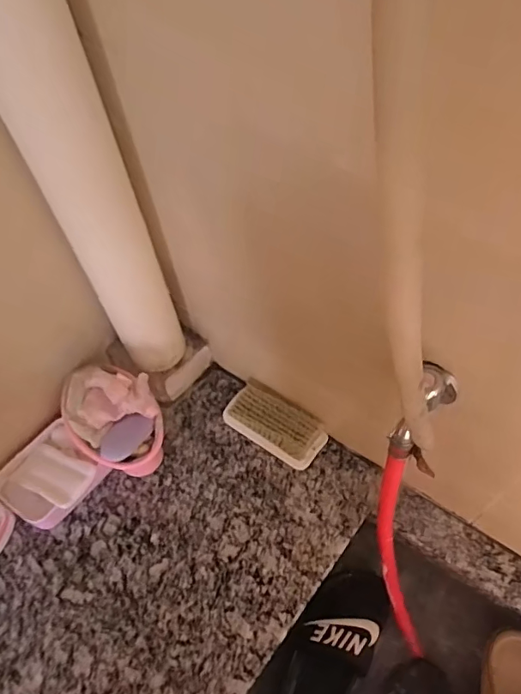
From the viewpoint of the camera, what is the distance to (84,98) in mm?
472

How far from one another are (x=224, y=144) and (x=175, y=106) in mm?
44

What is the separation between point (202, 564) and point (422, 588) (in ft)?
1.110

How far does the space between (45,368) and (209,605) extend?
349mm

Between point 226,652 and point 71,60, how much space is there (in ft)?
1.847

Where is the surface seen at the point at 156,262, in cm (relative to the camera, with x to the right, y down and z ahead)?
(-10.8, -8.2, 61.0)

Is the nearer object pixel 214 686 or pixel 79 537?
pixel 214 686

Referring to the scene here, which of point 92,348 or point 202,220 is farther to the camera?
point 92,348

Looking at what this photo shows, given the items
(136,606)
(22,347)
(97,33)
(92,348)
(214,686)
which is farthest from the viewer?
(92,348)

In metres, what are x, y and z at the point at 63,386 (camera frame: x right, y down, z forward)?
(-0.245, 0.059, 0.693)

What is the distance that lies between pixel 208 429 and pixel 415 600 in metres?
0.396

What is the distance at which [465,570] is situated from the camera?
570mm

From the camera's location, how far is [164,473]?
0.673 metres

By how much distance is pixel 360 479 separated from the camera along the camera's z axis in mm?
650

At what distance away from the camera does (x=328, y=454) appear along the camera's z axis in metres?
0.675

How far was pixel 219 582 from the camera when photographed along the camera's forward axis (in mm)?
587

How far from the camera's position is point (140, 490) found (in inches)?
26.05

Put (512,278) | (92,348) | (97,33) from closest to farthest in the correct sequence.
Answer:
1. (512,278)
2. (97,33)
3. (92,348)

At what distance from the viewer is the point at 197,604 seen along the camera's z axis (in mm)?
574

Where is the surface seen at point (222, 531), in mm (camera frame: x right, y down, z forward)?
(-47, 234, 623)

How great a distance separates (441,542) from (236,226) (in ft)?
1.424

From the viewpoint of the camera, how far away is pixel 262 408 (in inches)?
26.78

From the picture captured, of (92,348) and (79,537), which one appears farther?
(92,348)
